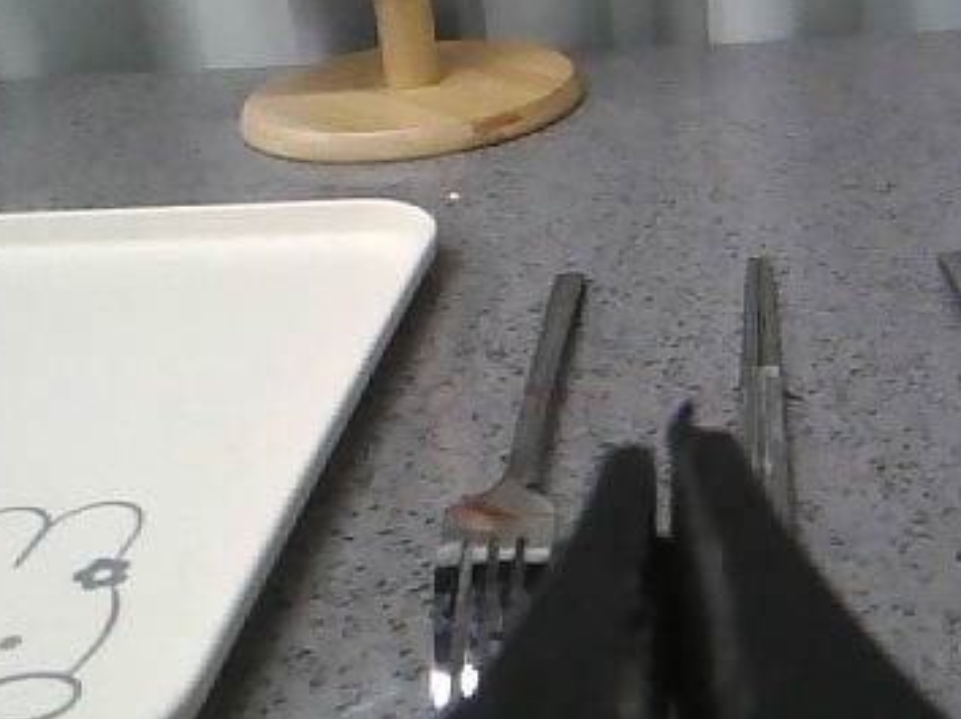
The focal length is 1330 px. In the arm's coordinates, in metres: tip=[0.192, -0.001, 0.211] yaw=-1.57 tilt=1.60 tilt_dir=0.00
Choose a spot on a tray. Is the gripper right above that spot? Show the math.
Tray: pixel (69, 419)
Going straight down, the gripper lands: below the picture
Error right in the picture ≈ -0.165 m
Error up in the picture ≈ 0.211 m
Picture right, in the arm's axes = (cos(yaw), sin(yaw)) = (cos(-1.57), sin(-1.57)) = (0.001, -1.000)
Picture up, in the arm's axes = (-sin(yaw), cos(yaw)) = (1.000, 0.001)
Move = error right · picture right + error up · picture up = -0.165 · (0.001, -1.000) + 0.211 · (1.000, 0.001) = (0.211, 0.165) m
New position = tip + move = (0.192, -0.001) + (0.211, 0.165) = (0.403, 0.164) m
Length of the move = √(0.211² + 0.165²) = 0.268 m
Lined up (within 0.02 m)? 0.268 ≥ 0.02, so no
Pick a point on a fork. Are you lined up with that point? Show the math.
Fork: pixel (498, 535)
Going straight down, the gripper lands: below the picture
Error right in the picture ≈ -0.042 m
Error up in the picture ≈ 0.130 m
Picture right, in the arm's axes = (cos(yaw), sin(yaw)) = (cos(-1.57), sin(-1.57)) = (0.001, -1.000)
Picture up, in the arm's axes = (-sin(yaw), cos(yaw)) = (1.000, 0.001)
Move = error right · picture right + error up · picture up = -0.042 · (0.001, -1.000) + 0.130 · (1.000, 0.001) = (0.130, 0.042) m
New position = tip + move = (0.192, -0.001) + (0.130, 0.042) = (0.322, 0.041) m
Length of the move = √(0.130² + 0.042²) = 0.137 m
Lined up (within 0.02 m)? 0.137 ≥ 0.02, so no
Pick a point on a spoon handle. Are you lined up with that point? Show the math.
Spoon handle: pixel (956, 264)
Going straight down, the gripper lands: below the picture
Error right in the picture ≈ 0.081 m
Error up in the picture ≈ 0.276 m
Picture right, in the arm's axes = (cos(yaw), sin(yaw)) = (cos(-1.57), sin(-1.57)) = (0.001, -1.000)
Picture up, in the arm's axes = (-sin(yaw), cos(yaw)) = (1.000, 0.001)
Move = error right · picture right + error up · picture up = 0.081 · (0.001, -1.000) + 0.276 · (1.000, 0.001) = (0.276, -0.081) m
New position = tip + move = (0.192, -0.001) + (0.276, -0.081) = (0.468, -0.082) m
Length of the move = √(0.276² + (-0.081)²) = 0.288 m
Lined up (within 0.02 m)? 0.288 ≥ 0.02, so no
